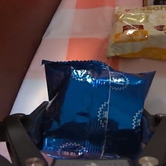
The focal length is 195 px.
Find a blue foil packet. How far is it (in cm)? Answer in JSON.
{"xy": [99, 93], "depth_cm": 11.0}
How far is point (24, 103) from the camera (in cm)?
18.0
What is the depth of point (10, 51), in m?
0.172
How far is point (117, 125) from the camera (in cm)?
10.6
